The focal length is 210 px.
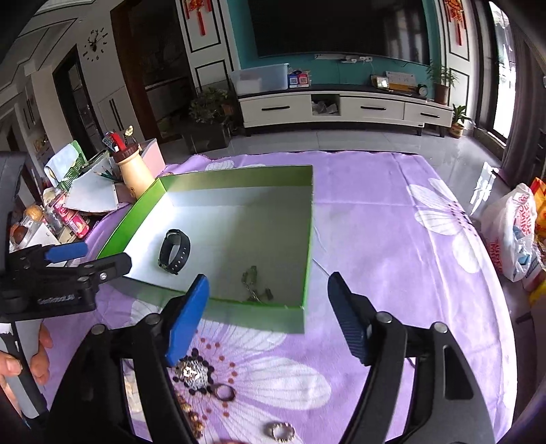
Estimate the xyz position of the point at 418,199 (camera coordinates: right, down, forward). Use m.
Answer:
(0.266, -0.041, 0.307)

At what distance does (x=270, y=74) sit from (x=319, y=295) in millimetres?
1743

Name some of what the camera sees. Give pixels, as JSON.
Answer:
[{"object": "green box", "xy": [305, 238]}, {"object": "studded ring", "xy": [282, 431]}]

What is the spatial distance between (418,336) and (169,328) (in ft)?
0.336

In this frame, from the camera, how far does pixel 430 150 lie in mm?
1308

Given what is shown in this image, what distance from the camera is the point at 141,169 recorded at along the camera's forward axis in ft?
1.265

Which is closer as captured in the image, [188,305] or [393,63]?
[188,305]

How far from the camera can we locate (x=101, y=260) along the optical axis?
0.120 metres

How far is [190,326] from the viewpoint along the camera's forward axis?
0.084 metres

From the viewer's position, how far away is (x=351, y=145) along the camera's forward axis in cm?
143.9

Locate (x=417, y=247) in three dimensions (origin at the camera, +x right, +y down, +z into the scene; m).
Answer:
(0.208, 0.035, 0.240)

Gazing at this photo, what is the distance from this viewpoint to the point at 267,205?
0.347 metres

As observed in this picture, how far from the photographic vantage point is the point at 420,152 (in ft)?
4.261

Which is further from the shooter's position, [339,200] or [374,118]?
[374,118]

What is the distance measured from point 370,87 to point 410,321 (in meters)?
1.996

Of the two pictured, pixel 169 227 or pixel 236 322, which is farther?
pixel 169 227

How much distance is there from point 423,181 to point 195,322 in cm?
45.1

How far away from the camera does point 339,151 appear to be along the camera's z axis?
464 millimetres
